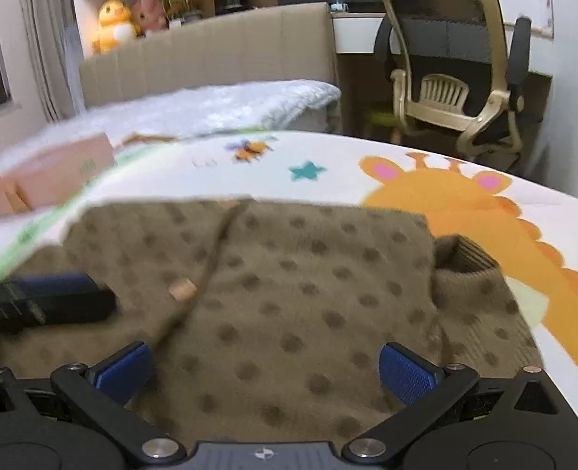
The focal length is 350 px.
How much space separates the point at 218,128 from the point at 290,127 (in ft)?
0.74

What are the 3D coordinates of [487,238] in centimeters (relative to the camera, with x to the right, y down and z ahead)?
(16.3, 0.0, 25.6)

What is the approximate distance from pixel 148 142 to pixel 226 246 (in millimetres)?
573

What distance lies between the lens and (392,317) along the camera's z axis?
17.3 cm

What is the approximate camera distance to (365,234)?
21.5cm

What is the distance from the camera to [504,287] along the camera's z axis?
0.624 feet

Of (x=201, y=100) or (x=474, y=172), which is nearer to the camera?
(x=474, y=172)

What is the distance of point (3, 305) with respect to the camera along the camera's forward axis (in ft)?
0.35

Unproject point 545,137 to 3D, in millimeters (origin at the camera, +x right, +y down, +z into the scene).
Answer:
(1095, -435, 1156)

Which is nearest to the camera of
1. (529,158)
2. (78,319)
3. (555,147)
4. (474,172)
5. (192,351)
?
(78,319)

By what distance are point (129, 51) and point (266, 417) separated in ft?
6.17

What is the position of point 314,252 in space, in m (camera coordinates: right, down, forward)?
(0.015, 0.010, 0.207)

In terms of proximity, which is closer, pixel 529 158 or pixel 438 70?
pixel 438 70

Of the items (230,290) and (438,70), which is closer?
(230,290)

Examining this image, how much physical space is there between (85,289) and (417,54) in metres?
1.35

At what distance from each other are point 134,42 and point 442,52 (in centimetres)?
142.1

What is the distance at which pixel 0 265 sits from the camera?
0.32 meters

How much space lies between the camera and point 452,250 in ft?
0.72

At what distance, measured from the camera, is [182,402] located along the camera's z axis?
0.453ft

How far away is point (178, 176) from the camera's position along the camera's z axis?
0.45 meters

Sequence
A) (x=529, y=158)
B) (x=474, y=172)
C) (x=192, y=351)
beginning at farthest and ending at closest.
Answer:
(x=529, y=158) → (x=474, y=172) → (x=192, y=351)

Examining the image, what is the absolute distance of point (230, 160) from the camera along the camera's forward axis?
0.46m

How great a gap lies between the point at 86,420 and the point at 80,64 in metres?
2.23
